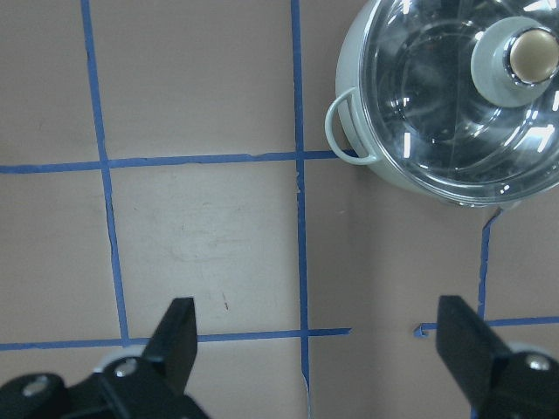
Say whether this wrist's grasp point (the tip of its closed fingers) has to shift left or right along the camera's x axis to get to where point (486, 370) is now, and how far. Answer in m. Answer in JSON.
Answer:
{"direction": "right", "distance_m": 0.042}

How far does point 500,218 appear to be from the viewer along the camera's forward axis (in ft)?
1.72

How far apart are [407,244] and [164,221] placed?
31.1cm

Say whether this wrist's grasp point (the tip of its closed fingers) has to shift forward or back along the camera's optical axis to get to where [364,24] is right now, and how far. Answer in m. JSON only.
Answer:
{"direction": "forward", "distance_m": 0.199}

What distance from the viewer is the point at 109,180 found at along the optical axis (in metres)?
0.50

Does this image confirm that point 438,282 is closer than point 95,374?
No

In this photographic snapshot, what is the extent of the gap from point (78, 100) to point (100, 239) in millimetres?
170

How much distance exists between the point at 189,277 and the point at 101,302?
11.9 cm

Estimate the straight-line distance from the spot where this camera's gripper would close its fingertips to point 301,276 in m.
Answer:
0.38

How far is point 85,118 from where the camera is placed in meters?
0.48

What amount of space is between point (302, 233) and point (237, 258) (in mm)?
90

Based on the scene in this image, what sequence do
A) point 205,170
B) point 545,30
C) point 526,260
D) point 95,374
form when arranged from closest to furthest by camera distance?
1. point 95,374
2. point 545,30
3. point 205,170
4. point 526,260

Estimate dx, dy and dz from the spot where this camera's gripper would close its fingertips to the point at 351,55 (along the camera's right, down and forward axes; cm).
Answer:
(4.8, -18.0, 21.9)

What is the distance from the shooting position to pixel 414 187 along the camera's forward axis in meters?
0.39

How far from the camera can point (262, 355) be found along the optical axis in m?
0.55

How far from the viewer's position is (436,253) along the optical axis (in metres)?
0.53

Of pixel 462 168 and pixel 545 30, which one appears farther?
pixel 462 168

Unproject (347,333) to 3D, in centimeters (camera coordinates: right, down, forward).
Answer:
(8.1, 16.8, 54.8)

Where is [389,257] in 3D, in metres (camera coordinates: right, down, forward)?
(0.133, 0.064, 0.530)

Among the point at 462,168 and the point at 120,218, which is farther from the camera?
the point at 120,218

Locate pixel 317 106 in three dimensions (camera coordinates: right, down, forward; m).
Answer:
(0.037, -0.122, 0.490)

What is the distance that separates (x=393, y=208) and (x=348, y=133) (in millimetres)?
136

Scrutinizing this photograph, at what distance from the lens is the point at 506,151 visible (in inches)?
17.01

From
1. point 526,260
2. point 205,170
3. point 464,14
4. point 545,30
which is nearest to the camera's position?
point 545,30

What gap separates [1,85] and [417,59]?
475mm

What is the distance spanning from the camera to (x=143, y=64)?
474mm

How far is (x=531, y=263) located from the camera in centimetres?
53.8
